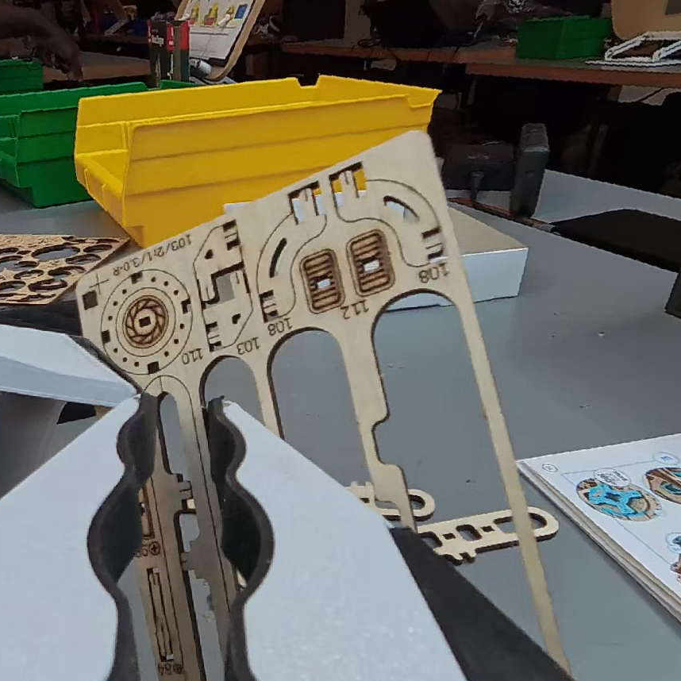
Guess how far pixel (x=588, y=90) is from the lens. 2451mm.
Tell me the distance between the camera and pixel (x=144, y=145). 509mm.
Is pixel (x=398, y=555) in excess of 60mm from the lens? Yep.
Of pixel (x=313, y=99) and pixel (x=140, y=569), which has the smaller depth? Pixel (x=140, y=569).
What depth does the camera see pixel (x=209, y=495) at? 133mm.
1000mm: is pixel (x=178, y=102) farther than that from the camera? Nope.
